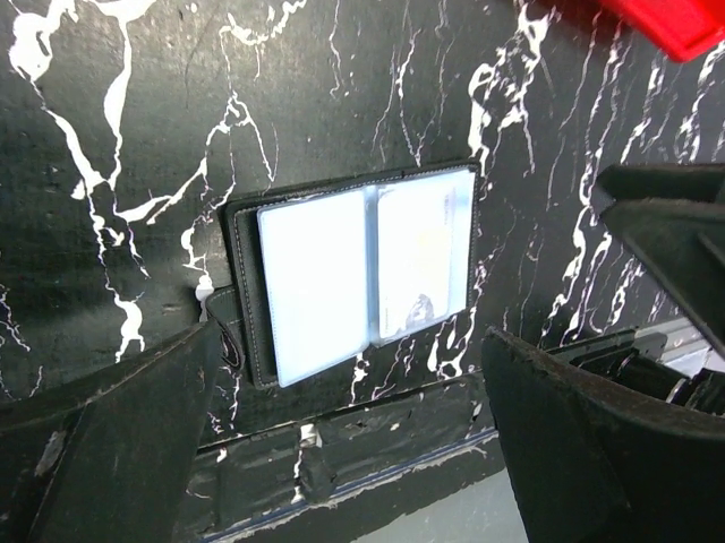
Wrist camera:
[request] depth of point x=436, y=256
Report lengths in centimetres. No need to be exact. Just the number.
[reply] 27
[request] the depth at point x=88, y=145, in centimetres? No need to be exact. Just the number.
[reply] 17
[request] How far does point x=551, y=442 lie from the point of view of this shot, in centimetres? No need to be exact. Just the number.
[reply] 10
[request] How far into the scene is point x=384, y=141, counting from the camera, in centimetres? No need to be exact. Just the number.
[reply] 24
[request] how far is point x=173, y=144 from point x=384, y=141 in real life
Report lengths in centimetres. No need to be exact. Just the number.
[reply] 11
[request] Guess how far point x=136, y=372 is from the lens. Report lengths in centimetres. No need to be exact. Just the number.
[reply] 10
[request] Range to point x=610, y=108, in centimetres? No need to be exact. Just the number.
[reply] 33
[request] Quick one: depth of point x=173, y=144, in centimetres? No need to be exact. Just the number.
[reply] 18
